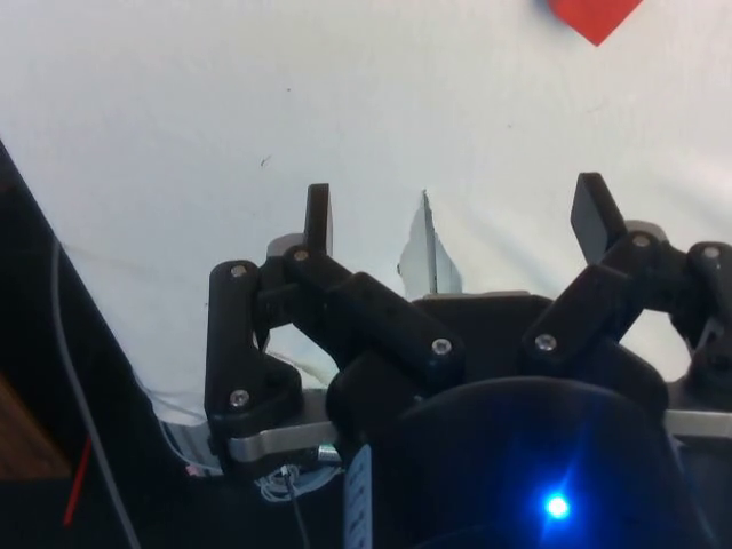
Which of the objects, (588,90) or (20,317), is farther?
(20,317)

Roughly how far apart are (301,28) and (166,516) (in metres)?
0.79

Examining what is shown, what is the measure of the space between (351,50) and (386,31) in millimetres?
32

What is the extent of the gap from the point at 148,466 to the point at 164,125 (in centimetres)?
67.2

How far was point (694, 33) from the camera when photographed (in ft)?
1.86

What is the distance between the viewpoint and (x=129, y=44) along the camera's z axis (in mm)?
566

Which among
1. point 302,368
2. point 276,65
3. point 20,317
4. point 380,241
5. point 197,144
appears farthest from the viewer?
point 20,317

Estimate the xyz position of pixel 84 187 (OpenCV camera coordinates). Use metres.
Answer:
(-0.272, -0.095, 0.670)

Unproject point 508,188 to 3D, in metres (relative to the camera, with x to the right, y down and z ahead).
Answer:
(0.136, -0.096, 0.678)

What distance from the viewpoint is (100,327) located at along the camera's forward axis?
3.926 feet

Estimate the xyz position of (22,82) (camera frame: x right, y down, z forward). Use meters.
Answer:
(-0.291, -0.172, 0.590)

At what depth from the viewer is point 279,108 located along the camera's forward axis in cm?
61.0

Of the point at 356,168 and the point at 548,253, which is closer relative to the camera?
the point at 356,168

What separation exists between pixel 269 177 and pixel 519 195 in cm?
24.4

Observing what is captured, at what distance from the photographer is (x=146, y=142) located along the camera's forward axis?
2.081 ft

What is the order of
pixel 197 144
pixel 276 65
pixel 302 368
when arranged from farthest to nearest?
pixel 302 368 > pixel 197 144 > pixel 276 65

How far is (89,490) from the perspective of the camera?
43.55 inches

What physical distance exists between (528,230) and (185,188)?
1.135 feet

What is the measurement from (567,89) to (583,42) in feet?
0.14

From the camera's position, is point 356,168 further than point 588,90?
Yes

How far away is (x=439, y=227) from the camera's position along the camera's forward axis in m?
0.71

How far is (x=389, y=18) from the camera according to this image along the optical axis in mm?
554

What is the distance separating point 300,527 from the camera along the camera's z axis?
1038 mm
